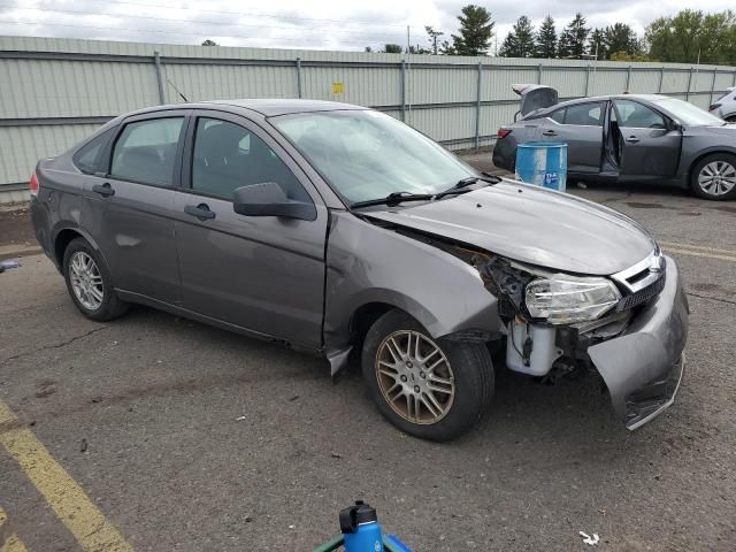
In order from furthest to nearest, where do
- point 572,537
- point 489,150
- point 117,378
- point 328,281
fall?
1. point 489,150
2. point 117,378
3. point 328,281
4. point 572,537

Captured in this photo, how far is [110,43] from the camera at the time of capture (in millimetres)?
10383

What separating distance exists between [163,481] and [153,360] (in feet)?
4.70

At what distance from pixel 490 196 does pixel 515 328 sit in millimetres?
1053

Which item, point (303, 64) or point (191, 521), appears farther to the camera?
point (303, 64)

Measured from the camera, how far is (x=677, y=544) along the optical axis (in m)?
2.35

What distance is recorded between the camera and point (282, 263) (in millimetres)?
3385

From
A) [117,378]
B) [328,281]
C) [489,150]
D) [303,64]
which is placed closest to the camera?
[328,281]

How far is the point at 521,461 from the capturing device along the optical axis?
9.49ft

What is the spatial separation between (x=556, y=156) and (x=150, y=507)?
6.13 metres

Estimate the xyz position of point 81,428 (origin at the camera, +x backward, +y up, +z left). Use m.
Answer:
(-3.30, -0.82, 1.55)

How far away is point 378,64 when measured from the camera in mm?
14445

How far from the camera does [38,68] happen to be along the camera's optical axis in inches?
382

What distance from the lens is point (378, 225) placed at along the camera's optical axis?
122 inches

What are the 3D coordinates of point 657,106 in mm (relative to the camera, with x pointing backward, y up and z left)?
(-9227, 2565, -4374)

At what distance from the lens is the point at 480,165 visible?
46.8 ft

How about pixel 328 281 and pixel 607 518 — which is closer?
pixel 607 518

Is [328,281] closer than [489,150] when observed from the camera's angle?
Yes

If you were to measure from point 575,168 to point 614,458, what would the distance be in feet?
26.4

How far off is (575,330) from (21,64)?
32.6 ft

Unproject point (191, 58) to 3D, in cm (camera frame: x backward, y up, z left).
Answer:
(-1136, 406, 329)

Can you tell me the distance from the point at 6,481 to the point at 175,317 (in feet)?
6.91

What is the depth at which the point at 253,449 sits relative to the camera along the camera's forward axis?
3.06m
